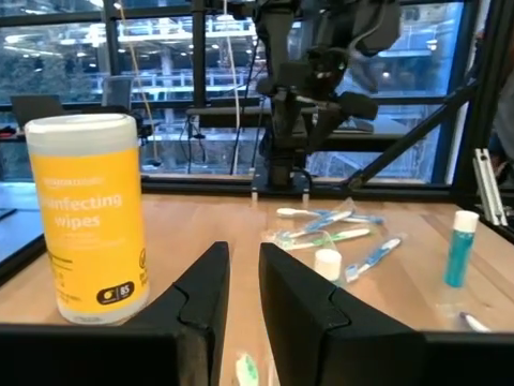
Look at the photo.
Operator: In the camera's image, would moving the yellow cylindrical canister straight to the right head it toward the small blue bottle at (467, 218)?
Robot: yes
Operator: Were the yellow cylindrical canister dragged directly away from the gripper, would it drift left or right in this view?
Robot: left
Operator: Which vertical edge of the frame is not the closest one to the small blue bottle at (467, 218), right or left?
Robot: left
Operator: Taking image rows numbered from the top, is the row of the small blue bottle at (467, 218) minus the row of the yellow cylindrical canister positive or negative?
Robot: positive
